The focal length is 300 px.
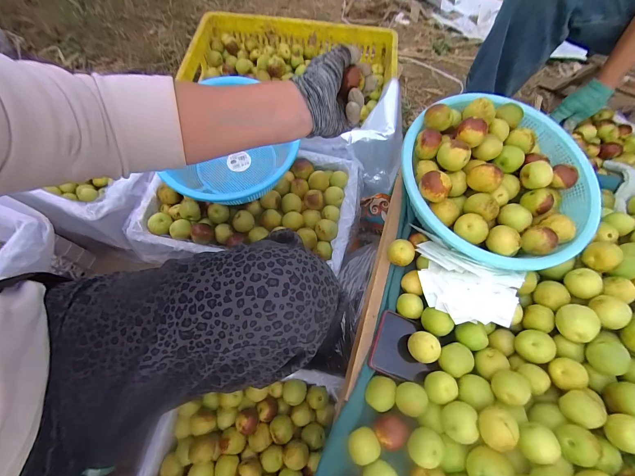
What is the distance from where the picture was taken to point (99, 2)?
109.6 cm

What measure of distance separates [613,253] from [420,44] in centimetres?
120.1

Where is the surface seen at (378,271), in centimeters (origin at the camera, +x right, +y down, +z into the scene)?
(8.8, 4.8, 43.3)

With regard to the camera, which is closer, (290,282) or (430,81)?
(290,282)

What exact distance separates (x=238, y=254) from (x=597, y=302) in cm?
41.7

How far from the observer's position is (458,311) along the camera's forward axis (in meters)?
0.367

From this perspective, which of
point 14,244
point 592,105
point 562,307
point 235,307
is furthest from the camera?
point 592,105

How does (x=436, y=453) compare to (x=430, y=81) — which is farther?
(x=430, y=81)

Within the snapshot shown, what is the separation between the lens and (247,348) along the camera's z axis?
0.976ft

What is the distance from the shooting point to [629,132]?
72.1 cm

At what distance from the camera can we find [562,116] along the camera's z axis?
0.707 m

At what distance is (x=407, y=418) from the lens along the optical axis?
35.0 cm

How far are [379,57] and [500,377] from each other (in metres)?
0.843

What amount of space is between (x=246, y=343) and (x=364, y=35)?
0.820 meters

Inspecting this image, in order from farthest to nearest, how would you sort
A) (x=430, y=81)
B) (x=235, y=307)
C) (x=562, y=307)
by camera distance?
(x=430, y=81), (x=562, y=307), (x=235, y=307)

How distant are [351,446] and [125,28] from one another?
1.427m

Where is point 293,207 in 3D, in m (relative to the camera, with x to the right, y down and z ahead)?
(-0.050, -0.063, 0.622)

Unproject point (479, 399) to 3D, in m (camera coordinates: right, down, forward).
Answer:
(0.181, 0.180, 0.339)

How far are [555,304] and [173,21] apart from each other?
4.628 feet

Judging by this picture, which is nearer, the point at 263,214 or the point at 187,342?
the point at 187,342

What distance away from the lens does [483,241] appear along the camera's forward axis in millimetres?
381

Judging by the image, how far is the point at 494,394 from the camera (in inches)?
13.35

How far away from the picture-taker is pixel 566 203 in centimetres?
44.2
